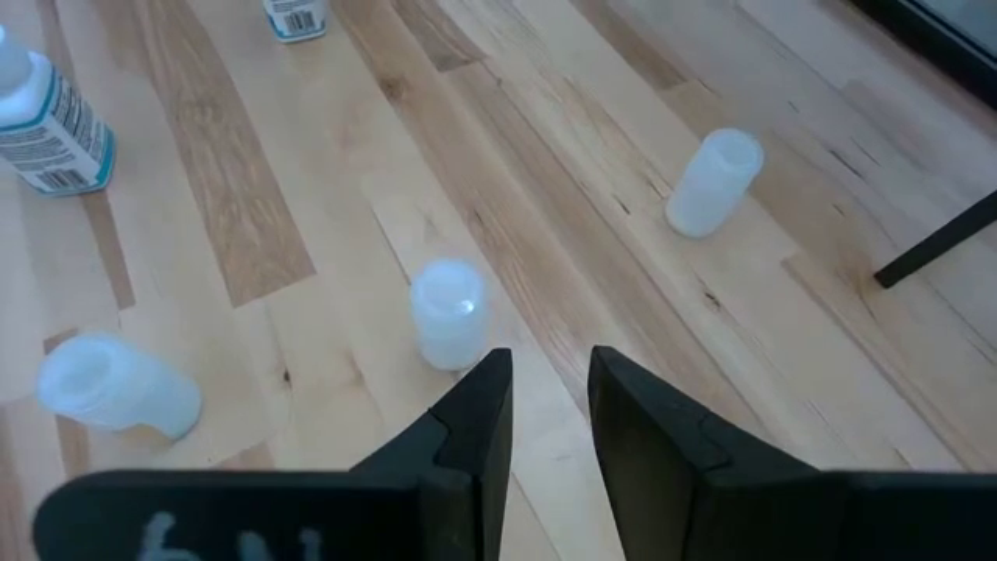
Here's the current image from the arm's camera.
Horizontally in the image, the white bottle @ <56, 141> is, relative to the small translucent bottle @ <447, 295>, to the left.
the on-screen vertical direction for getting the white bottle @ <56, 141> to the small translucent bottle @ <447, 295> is down
